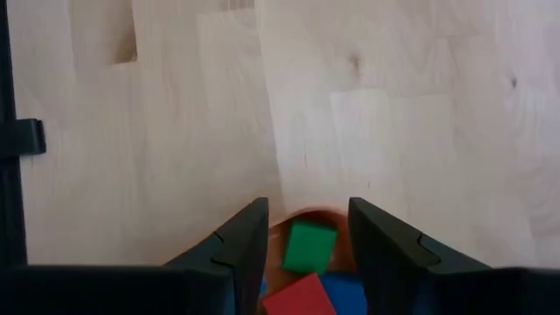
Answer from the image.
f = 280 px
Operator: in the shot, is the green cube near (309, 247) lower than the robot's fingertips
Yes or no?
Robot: yes
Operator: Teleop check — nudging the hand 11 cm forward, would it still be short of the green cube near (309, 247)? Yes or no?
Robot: no
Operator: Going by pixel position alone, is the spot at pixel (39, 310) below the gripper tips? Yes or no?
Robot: yes
